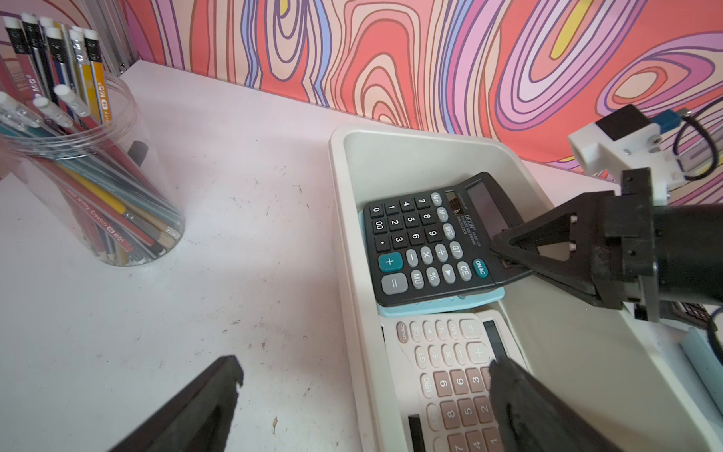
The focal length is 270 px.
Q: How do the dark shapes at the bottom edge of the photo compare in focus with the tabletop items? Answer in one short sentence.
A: The dark shapes at the bottom are blurry, while the tabletop items are fairly sharp.
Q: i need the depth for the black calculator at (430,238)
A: 10.5 in
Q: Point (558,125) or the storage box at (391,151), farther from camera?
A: Point (558,125)
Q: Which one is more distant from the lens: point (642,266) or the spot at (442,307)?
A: The spot at (442,307)
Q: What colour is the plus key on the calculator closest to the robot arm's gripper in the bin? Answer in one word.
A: Teal
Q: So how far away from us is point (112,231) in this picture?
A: 9.5 in
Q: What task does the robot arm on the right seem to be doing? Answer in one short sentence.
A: It seems to be placing a calculator into, or picking it out of, an open bin.
